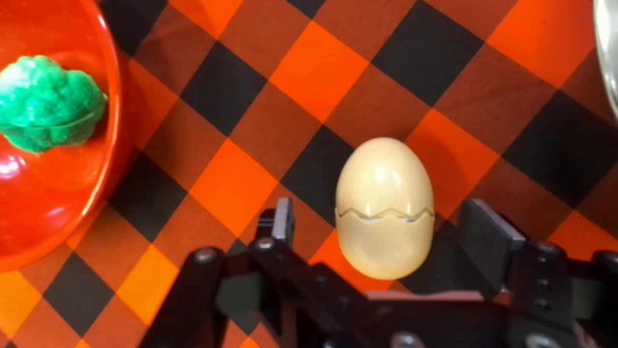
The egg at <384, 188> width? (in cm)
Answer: The egg at <384, 188>: about 4.4 cm.
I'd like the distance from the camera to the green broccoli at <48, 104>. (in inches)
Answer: About 7.2 in.
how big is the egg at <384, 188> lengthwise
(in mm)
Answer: It's 65 mm long.
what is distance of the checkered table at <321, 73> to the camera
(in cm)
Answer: Looks like 19.9 cm.
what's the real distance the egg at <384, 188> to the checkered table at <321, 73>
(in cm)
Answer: The distance is about 8.3 cm.
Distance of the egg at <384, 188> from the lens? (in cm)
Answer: That's 15.1 cm.
